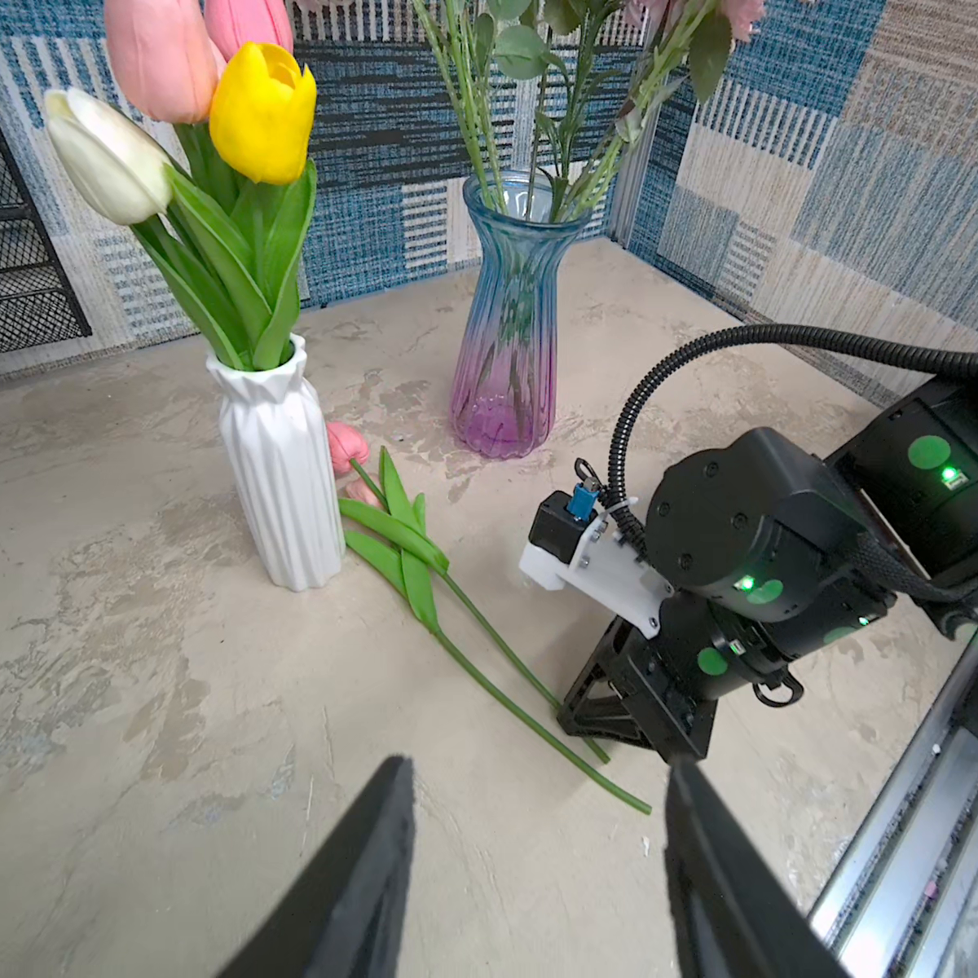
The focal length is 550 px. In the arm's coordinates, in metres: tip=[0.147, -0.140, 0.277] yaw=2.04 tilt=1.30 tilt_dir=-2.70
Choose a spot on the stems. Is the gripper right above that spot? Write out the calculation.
Stems: pixel (522, 715)
Where the gripper would land: below the image
Gap right in the image ≈ 0.017 m
Gap up in the image ≈ 0.133 m
Image right, in the arm's axes = (cos(yaw), sin(yaw)) = (cos(2.04), sin(2.04)) = (-0.452, 0.892)
Image up, in the arm's axes = (-sin(yaw), cos(yaw)) = (-0.892, -0.452)
Move = gap right × image right + gap up × image up = 0.017 × (-0.452, 0.892) + 0.133 × (-0.892, -0.452) = (-0.126, -0.045) m
New position = tip + move = (0.147, -0.140) + (-0.126, -0.045) = (0.021, -0.185) m
Length of the move = √((-0.126)² + (-0.045)²) = 0.134 m
Lined up (within 0.02 m)? 0.134 ≥ 0.02, so no
